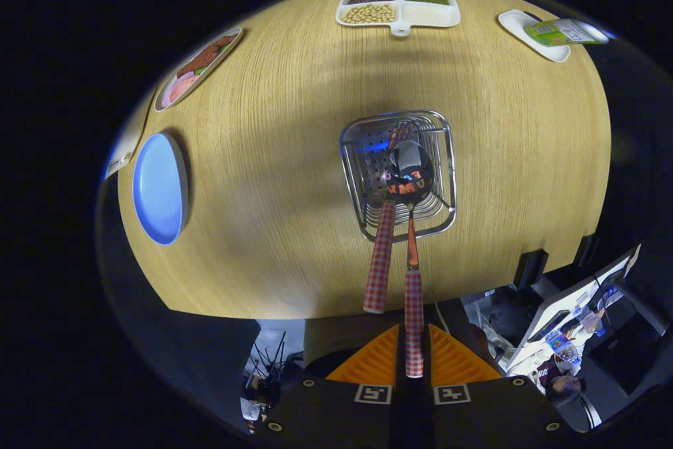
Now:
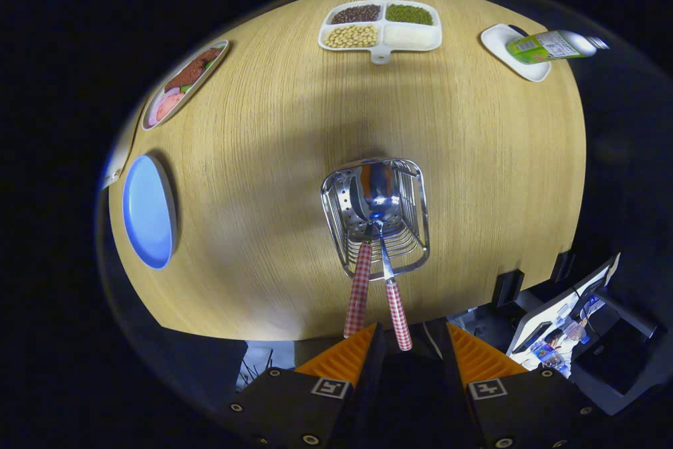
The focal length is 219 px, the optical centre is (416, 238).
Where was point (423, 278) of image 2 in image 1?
[444, 254]
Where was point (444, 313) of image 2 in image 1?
[463, 293]
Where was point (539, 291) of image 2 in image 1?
[557, 278]
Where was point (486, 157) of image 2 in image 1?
[511, 129]
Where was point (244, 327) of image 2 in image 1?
[254, 306]
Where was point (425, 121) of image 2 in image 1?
[448, 90]
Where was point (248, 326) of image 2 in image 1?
[259, 304]
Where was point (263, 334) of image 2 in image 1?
[274, 312]
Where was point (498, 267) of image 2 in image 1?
[522, 245]
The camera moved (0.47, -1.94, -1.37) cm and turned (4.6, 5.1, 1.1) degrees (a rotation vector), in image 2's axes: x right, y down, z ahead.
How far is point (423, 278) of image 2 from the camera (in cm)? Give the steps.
Match in image 1: (444, 254)
Lens distortion: too large to triangulate
Depth by eye ≈ 33.6 cm
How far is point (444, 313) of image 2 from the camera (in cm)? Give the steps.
Match in image 1: (463, 293)
Lens distortion: too large to triangulate
Depth by eye ≈ 39.7 cm
